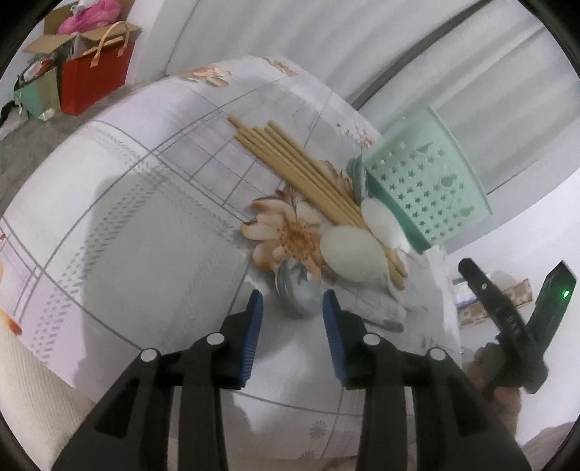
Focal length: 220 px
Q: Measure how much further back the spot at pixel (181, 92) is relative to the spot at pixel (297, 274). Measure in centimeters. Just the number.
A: 2.7
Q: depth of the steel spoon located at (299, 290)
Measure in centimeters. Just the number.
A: 13.0
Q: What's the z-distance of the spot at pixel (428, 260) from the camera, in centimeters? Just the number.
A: 32.1
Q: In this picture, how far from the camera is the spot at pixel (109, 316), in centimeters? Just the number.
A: 6.8
